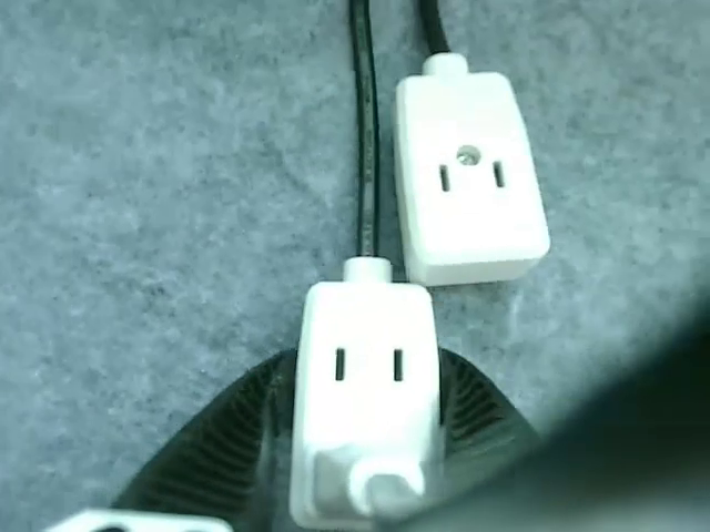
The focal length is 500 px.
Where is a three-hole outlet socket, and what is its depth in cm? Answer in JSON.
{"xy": [470, 195], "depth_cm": 10.0}
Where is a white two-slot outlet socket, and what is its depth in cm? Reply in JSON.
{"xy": [364, 331], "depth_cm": 9.8}
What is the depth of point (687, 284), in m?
0.123
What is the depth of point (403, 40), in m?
0.134
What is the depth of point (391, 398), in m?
0.094
